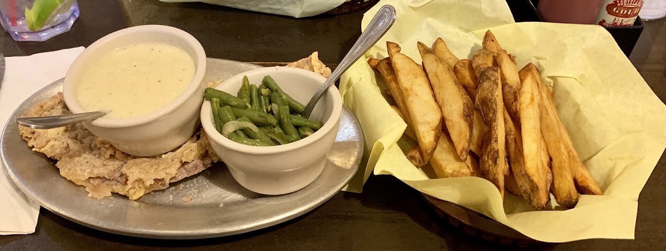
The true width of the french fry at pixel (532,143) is 14 millimeters.
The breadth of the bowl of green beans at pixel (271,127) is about 102 millimeters.
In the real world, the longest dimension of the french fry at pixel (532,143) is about 94 millimeters.
